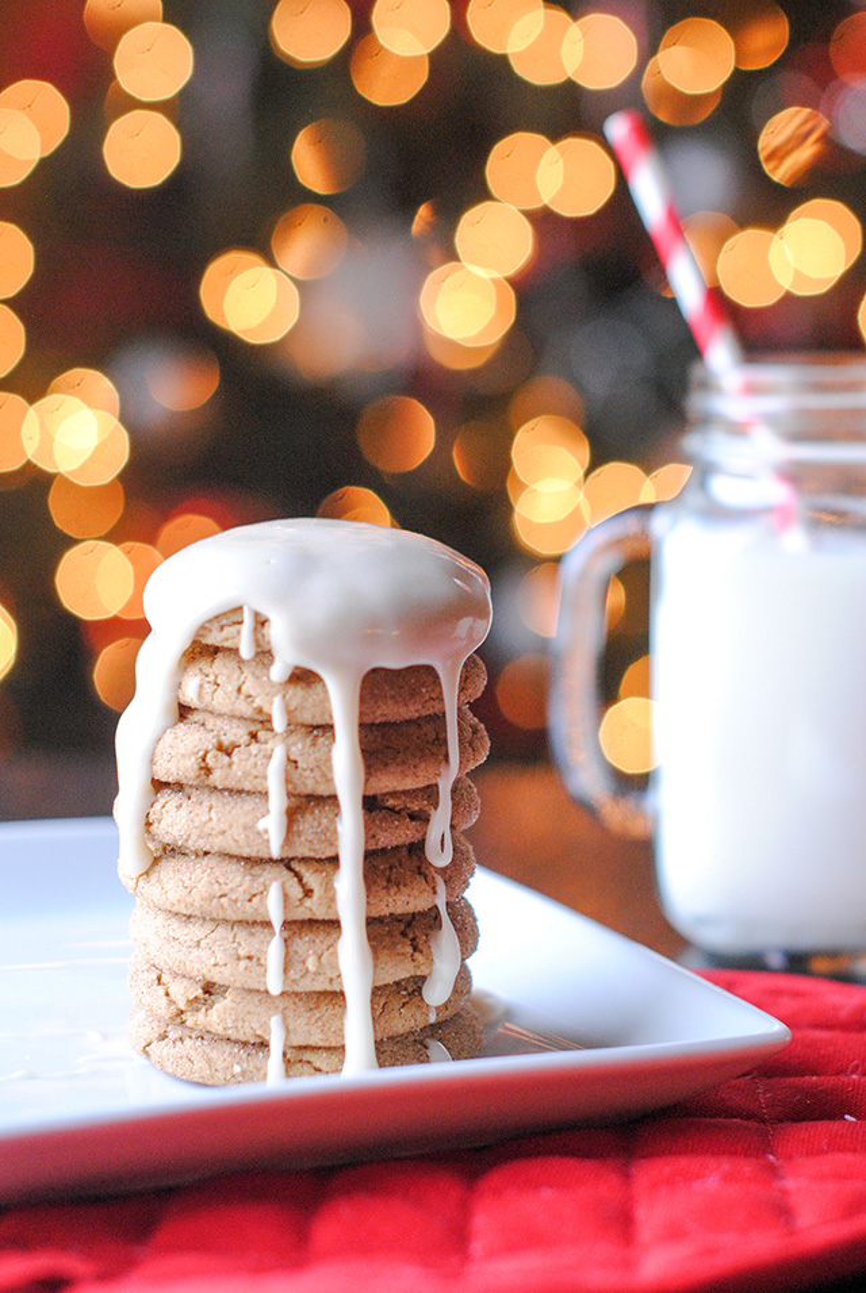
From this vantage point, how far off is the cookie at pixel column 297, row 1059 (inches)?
Approximately 15.5 inches
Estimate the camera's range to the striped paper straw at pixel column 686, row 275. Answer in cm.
Approximately 50.5 centimetres
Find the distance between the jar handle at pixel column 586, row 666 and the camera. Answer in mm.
Approximately 527 millimetres
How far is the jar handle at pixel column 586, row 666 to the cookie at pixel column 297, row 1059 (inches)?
Approximately 6.5 inches
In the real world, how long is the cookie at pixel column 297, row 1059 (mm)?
Approximately 64 millimetres
